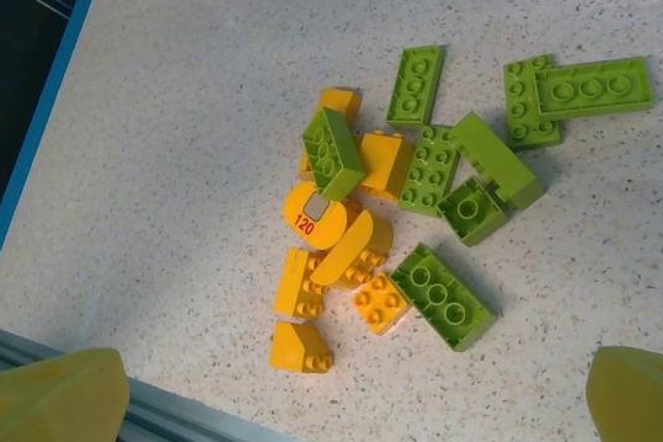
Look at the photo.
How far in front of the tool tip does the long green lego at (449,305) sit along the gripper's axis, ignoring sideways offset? Roughly 16.3 centimetres ahead of the tips.
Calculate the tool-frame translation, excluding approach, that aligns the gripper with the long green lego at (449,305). It's 5.9 centimetres right and 11.7 centimetres down.
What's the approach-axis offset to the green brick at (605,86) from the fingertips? Around 22.2 centimetres forward.
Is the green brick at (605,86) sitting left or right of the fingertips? The green brick at (605,86)? right.
